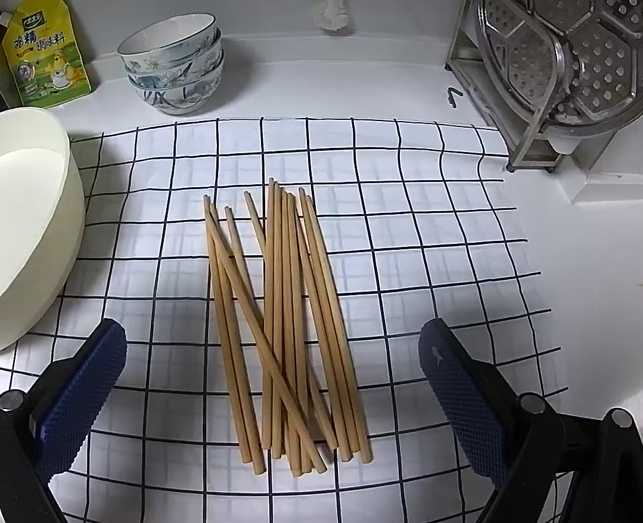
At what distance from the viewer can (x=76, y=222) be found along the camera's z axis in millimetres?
275

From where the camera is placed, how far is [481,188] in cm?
37.4

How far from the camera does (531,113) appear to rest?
0.340 meters

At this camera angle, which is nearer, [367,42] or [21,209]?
[21,209]

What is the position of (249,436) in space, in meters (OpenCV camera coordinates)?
(-0.048, 0.129, 0.243)

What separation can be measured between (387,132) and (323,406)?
0.881ft

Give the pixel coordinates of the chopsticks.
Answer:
[288,324]

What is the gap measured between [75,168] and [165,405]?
229 mm

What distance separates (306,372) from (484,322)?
16.1cm

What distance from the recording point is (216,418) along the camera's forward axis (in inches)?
9.83

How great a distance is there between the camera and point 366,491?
23.1cm

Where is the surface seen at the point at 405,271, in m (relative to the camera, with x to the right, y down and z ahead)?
(0.075, 0.010, 0.320)

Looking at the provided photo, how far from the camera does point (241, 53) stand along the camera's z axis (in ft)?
1.457

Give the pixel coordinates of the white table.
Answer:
[628, 300]

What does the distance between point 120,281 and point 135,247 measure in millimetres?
36

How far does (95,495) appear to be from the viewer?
20.1cm

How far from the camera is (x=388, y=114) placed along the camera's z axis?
426 mm

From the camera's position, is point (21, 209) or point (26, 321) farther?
point (21, 209)

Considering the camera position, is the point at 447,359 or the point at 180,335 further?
the point at 180,335
